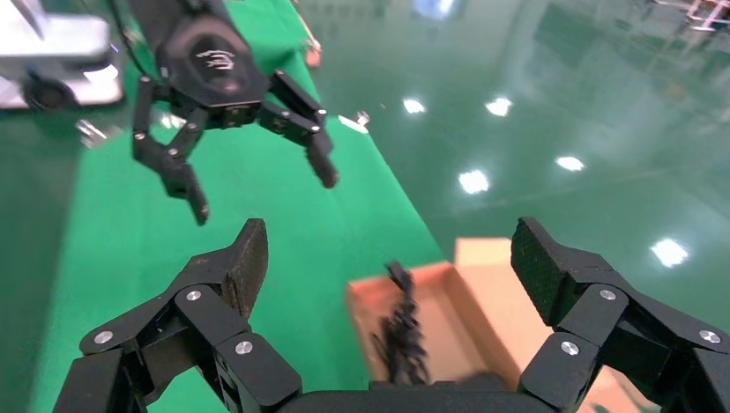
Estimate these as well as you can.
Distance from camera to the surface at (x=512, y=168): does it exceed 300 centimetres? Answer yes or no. No.
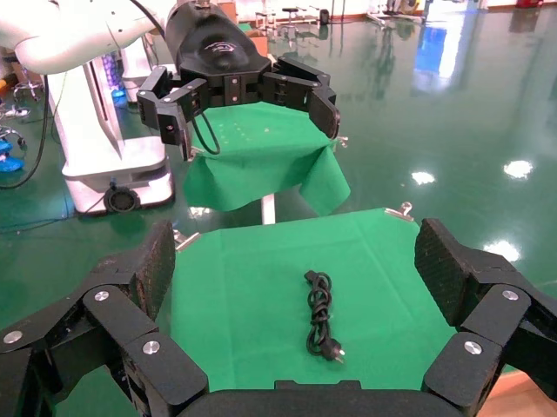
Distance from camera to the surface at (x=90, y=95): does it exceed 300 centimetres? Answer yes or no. No.
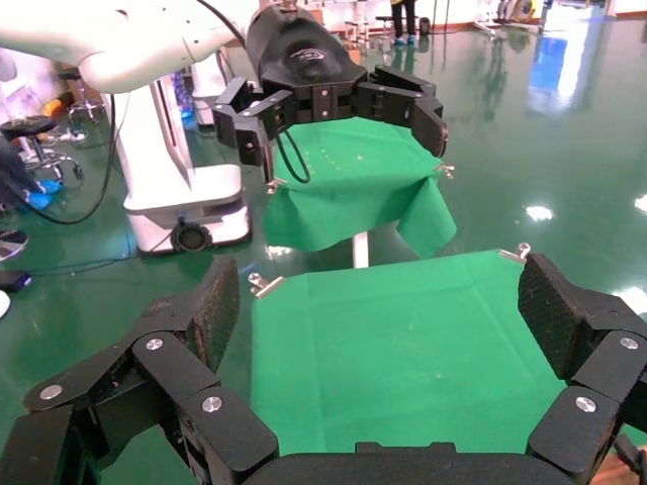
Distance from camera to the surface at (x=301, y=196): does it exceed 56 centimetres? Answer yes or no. Yes.
